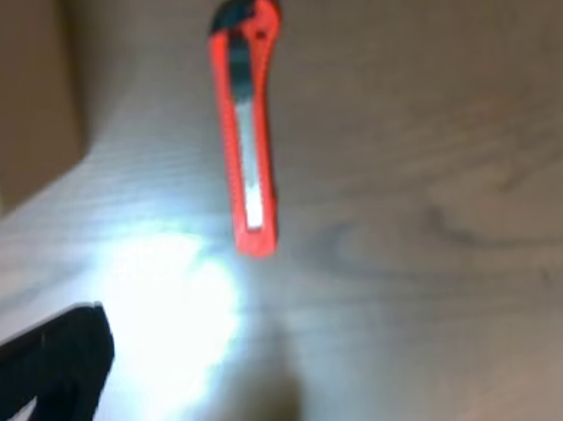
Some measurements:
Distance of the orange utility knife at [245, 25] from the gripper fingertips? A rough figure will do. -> About 20 centimeters
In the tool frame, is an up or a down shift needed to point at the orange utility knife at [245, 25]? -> Up
